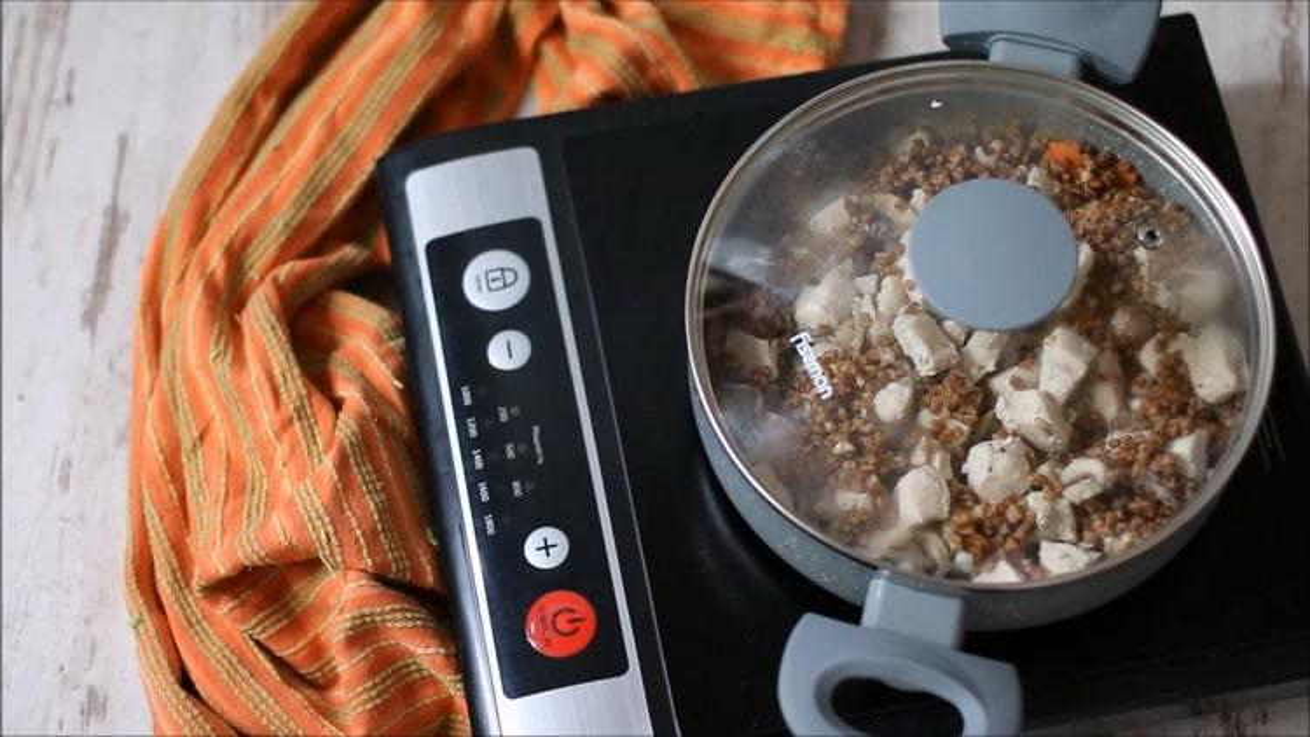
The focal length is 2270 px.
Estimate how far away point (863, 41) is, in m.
1.227
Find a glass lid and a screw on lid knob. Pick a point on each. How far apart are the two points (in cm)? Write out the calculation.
Glass lid: at (977, 323), depth ≈ 90.4 cm
Screw on lid knob: at (992, 254), depth ≈ 90.9 cm
Offset across the image ≈ 2.9 cm
Depth offset = 90.9 − 90.4 = 0.5 cm
Straight-line distance = √(offset across the image² + depth offset²) = √(2.9² + 0.5²) = 2.9 cm
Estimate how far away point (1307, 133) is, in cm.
118.3
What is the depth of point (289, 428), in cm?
110.1
